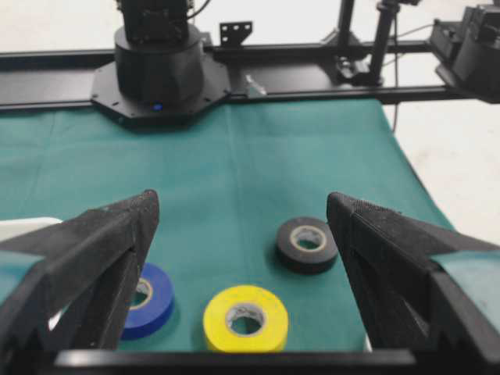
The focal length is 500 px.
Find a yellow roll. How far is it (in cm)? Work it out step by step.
Position in the image: (248, 301)
Opposite edges: (203, 319), (287, 319)
Apparent span = 287 - 203 = 84 px
Real span ≈ 7.5 cm
Distance from the camera = focal length * real span / apparent span = 500 * 7.5 / 84 = 44.6 cm
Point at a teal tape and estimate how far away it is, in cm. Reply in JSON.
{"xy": [474, 269], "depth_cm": 9.4}
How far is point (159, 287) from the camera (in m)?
0.467
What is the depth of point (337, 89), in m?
0.800
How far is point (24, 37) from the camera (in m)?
2.460
